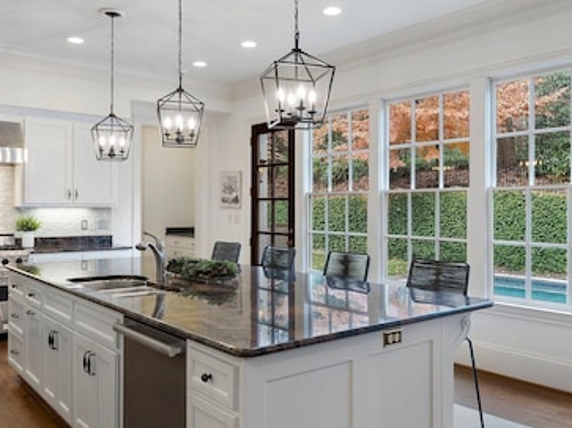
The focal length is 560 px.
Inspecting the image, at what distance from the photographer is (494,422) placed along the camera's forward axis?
3.44 m

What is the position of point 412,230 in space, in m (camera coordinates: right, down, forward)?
(1.19, 0.16, 5.27)

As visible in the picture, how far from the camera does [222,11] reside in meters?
4.71

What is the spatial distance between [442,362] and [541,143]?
271cm

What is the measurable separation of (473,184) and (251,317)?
3.11 m

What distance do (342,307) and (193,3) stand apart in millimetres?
3079

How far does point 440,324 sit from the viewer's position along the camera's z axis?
95.5 inches

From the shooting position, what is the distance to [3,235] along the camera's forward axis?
609cm

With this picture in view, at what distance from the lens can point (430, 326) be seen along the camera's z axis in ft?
7.82

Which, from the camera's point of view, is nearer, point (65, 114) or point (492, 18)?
point (492, 18)

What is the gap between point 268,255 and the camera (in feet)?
15.0

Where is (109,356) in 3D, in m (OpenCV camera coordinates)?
(-0.83, 0.68, 2.61)

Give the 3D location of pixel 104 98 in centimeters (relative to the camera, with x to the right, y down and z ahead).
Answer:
(-208, -132, 652)

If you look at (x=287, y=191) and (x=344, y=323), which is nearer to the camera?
(x=344, y=323)

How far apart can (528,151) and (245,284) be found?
2.65 m

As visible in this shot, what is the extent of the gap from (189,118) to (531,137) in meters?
2.69

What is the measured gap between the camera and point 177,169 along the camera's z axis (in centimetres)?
941

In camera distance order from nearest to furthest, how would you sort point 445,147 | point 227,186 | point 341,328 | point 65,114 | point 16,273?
point 341,328
point 16,273
point 445,147
point 65,114
point 227,186

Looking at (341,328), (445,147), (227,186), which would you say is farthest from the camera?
(227,186)

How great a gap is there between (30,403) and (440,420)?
2.86 metres

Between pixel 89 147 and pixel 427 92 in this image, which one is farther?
pixel 89 147

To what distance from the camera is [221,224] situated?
7.65 m

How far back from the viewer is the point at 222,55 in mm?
6040
